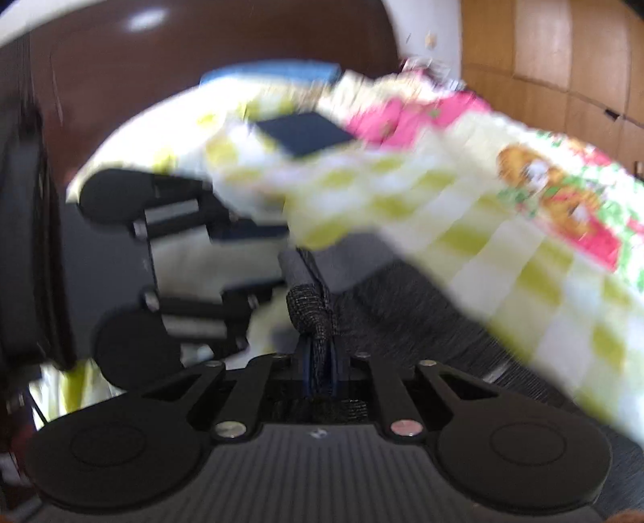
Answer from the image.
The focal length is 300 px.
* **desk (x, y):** not in frame
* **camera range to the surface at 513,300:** 235 millimetres
